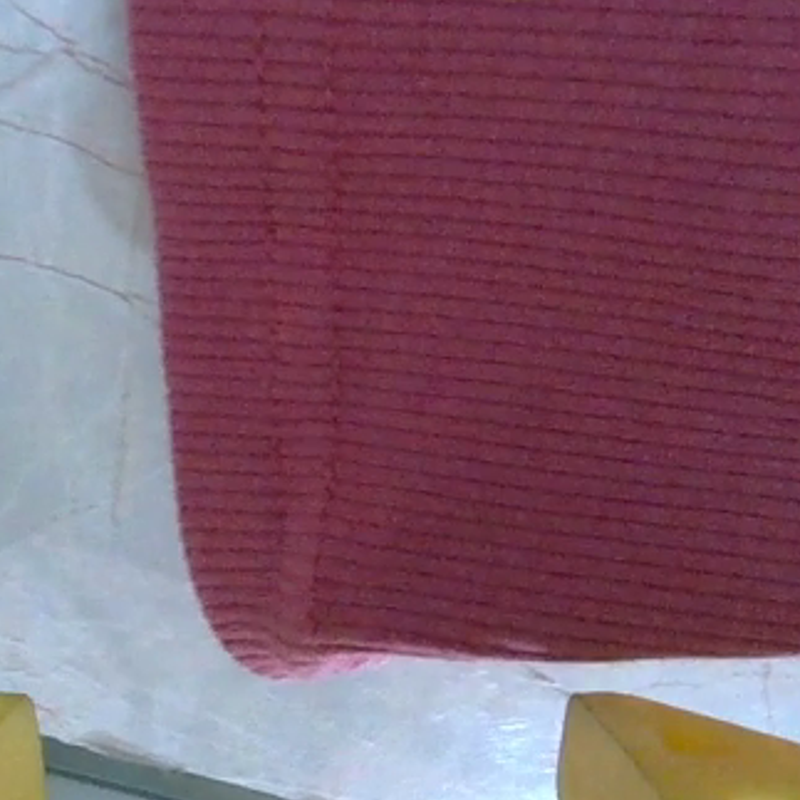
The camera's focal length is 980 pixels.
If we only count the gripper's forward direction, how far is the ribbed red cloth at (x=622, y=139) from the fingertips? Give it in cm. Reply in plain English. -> Projected onto the approach axis, the distance from the fingertips to the ribbed red cloth comes to 1.1 centimeters.
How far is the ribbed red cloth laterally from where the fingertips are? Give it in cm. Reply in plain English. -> The horizontal offset in the image from the tool tip to the ribbed red cloth is 2.6 centimeters to the right.
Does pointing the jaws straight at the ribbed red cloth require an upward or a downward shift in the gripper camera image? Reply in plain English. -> In the camera picture, the vertical way to aim at the ribbed red cloth is up.
